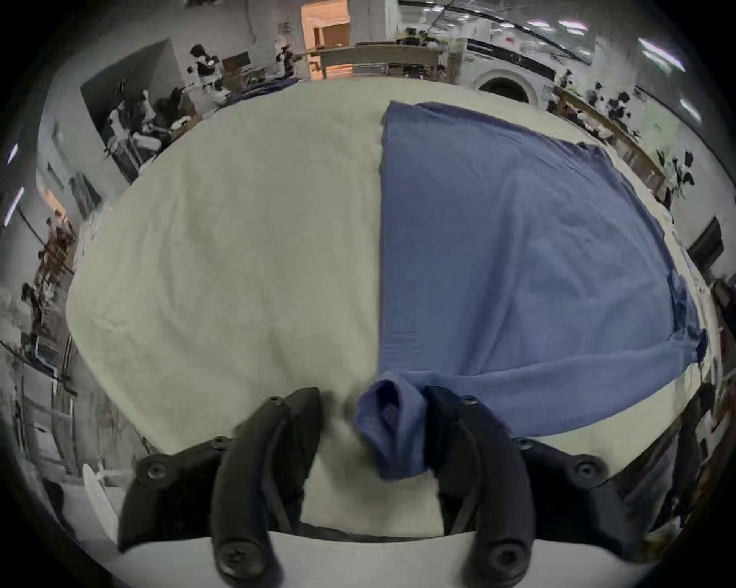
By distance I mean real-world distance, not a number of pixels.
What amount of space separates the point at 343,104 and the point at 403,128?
18.4 cm

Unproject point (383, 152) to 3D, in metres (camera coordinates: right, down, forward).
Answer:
(0.016, -0.149, 0.197)

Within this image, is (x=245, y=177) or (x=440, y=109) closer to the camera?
(x=245, y=177)

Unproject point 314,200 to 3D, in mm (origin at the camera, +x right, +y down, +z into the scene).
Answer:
(-45, -78, 168)

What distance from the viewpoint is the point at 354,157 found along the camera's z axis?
0.643 feet

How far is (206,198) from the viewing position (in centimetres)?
18.8

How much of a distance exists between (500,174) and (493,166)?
0.015m

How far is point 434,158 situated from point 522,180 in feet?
0.327

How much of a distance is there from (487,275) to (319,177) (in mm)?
174

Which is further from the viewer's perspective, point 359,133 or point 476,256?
point 359,133

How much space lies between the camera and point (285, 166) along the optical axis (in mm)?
197

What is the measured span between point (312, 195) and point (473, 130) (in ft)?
0.852

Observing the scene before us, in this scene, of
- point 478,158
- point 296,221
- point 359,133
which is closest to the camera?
point 296,221

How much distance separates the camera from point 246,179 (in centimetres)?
19.4

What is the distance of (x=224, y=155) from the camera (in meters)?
0.238

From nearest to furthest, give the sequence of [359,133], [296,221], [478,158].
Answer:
[296,221]
[478,158]
[359,133]

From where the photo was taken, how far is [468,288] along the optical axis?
0.162 meters

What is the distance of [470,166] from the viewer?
186 millimetres

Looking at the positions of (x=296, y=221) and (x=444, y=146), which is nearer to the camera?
(x=296, y=221)

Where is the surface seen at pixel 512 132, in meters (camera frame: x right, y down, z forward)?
(0.234, -0.263, 0.237)

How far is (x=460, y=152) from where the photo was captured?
0.657ft

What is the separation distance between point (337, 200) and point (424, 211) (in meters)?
0.071

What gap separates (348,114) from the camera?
27.0 centimetres
